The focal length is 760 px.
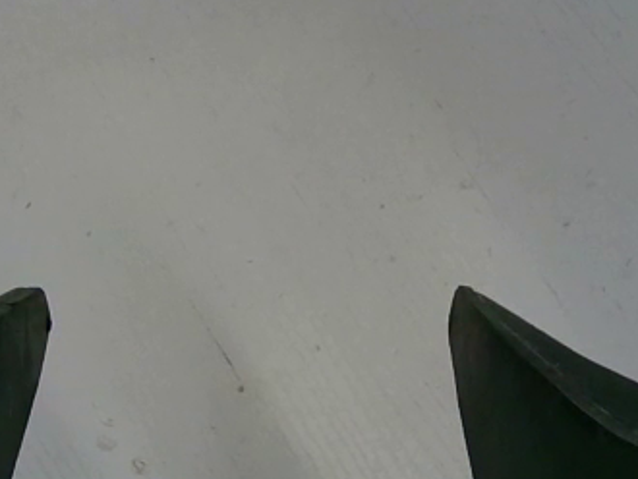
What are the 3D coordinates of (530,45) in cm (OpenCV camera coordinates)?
(10.1, -9.3, 36.5)

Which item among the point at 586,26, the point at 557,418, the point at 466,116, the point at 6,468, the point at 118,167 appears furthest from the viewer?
the point at 586,26

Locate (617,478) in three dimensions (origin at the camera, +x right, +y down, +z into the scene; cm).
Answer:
(3.1, 2.5, 8.0)

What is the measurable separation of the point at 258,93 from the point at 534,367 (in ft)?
0.842

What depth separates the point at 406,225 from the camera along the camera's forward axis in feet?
1.080

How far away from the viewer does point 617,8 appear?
378mm

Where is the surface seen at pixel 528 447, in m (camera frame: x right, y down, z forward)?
(0.029, 0.029, 0.106)

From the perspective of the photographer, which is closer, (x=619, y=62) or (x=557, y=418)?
(x=557, y=418)

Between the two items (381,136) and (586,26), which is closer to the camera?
(381,136)

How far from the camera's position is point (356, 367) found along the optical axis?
30.7 cm

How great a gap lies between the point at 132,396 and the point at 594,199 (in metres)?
0.217

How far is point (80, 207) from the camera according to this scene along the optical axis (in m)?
0.314

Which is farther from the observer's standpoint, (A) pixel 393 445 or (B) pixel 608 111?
(B) pixel 608 111

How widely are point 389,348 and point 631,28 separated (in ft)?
0.669

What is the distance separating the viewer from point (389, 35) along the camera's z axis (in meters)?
0.359

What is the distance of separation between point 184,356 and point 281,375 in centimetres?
3.9

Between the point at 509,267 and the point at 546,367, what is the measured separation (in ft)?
0.754

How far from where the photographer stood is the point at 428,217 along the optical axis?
13.04 inches

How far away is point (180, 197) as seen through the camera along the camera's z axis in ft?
1.053

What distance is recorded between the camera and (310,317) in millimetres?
311

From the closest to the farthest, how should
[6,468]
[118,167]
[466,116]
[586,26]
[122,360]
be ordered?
[6,468] < [122,360] < [118,167] < [466,116] < [586,26]

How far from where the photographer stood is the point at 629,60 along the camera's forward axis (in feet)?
1.211

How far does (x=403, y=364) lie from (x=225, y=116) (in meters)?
0.132
